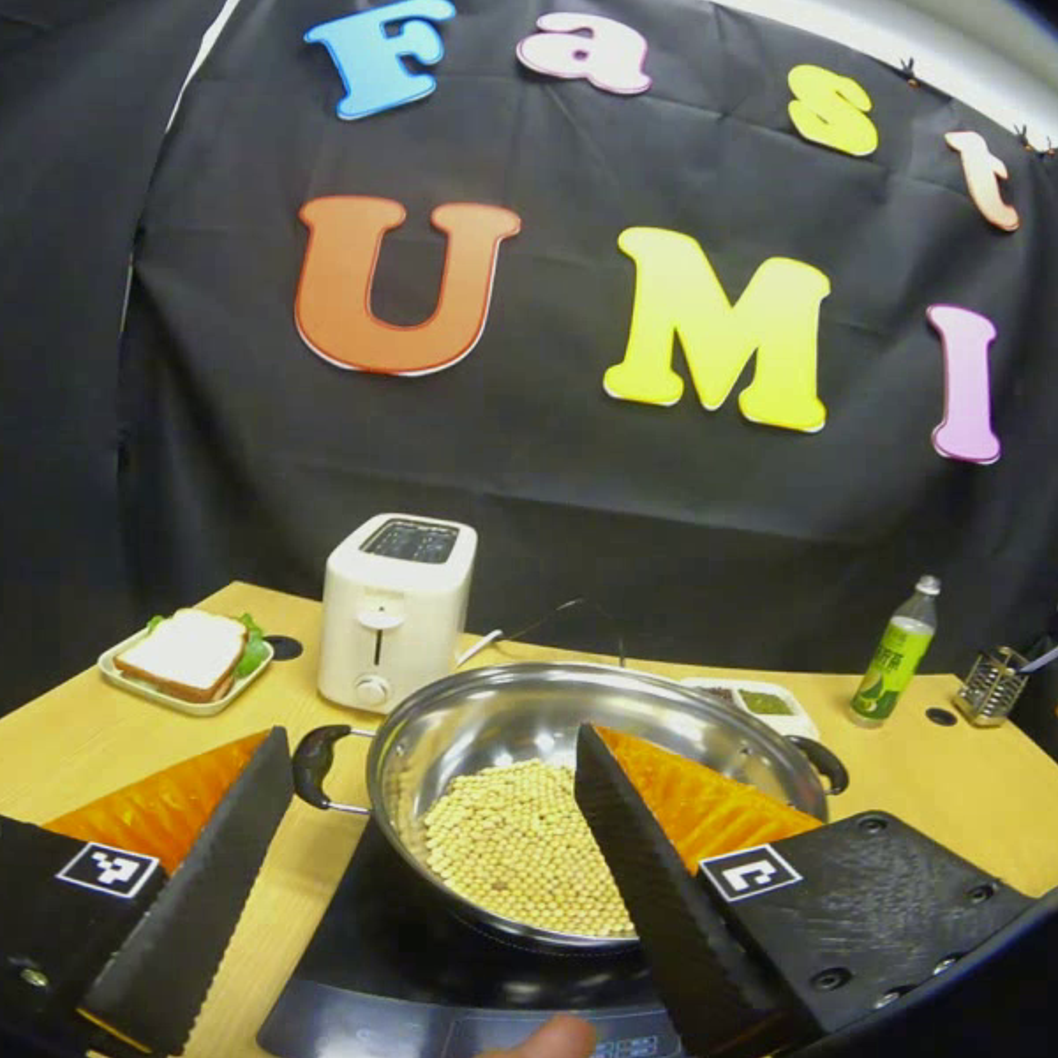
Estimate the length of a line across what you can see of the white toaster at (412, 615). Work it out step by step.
Real span: about 12.1 cm
Edge pixels: (322, 603), (462, 623)
Span in pixels = sqrt((462 - 322)^2 + (623 - 603)^2) = 141 px
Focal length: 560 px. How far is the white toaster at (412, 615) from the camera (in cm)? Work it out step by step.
Distance from the camera = focal length * real span / span in pixels = 560 * 12.1 / 141 = 48.1 cm
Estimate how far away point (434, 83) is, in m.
0.676
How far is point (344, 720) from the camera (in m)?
0.464
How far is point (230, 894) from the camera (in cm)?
7.9
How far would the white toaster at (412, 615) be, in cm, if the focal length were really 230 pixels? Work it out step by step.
Distance from the camera = focal length * real span / span in pixels = 230 * 12.1 / 141 = 19.7 cm
